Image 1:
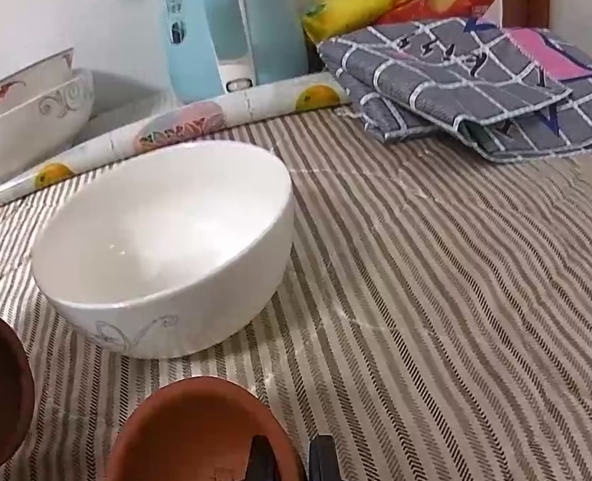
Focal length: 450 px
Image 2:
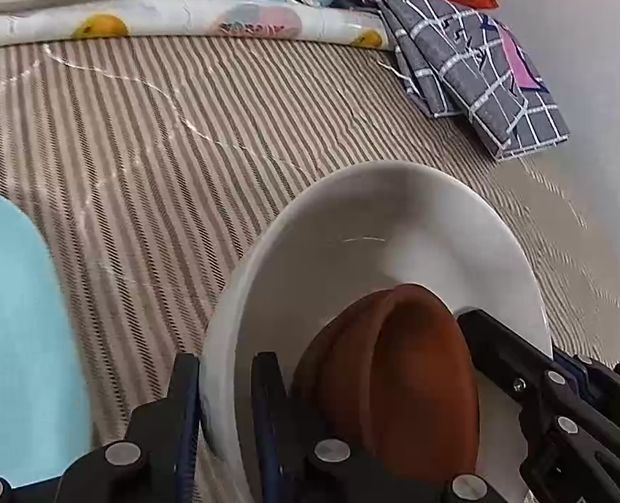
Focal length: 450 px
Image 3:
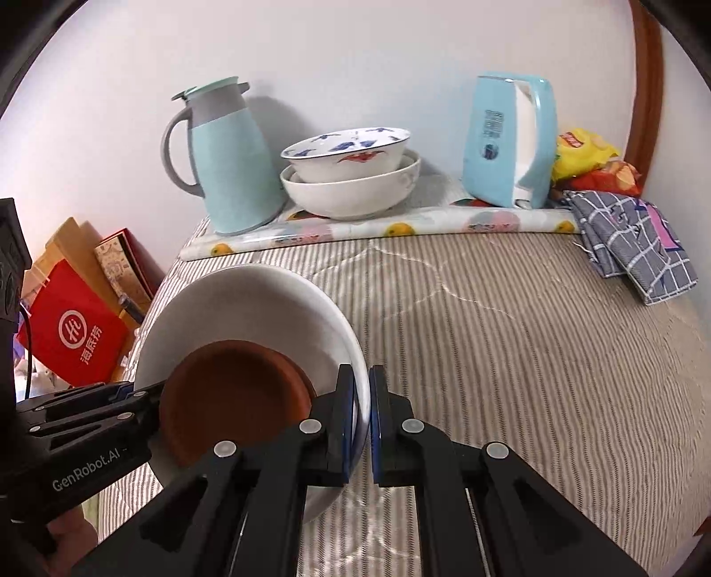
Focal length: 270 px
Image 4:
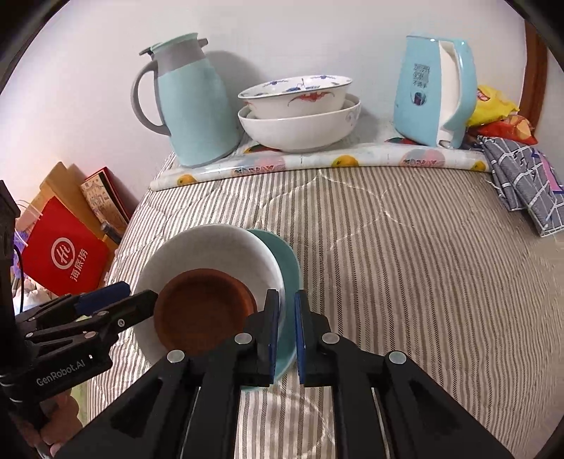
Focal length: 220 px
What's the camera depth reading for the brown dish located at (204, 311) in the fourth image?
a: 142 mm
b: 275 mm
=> a
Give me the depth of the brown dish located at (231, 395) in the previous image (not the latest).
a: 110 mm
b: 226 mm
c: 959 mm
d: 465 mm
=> a
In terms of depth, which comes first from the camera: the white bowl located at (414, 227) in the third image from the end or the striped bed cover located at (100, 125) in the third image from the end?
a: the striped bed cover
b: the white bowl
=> b
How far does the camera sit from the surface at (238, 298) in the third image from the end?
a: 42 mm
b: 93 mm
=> b
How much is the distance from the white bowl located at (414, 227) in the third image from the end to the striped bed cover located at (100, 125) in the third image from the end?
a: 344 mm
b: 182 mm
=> b
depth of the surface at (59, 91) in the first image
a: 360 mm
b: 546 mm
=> a
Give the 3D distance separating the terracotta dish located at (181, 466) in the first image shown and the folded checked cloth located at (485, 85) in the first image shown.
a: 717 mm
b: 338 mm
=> b
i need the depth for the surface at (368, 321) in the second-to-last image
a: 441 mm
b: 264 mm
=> b
